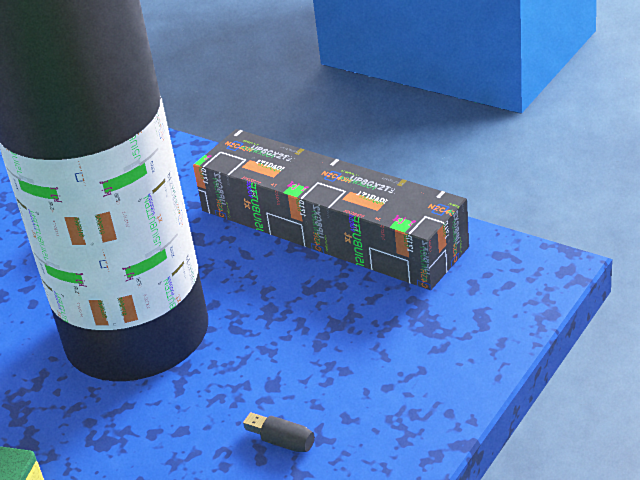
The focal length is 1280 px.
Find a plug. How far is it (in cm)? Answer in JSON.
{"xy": [280, 432], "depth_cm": 67.1}
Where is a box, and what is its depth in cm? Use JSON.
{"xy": [334, 207], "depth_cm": 77.5}
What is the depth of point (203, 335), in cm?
75.3
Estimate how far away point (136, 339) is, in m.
0.71
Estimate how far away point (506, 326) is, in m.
0.73
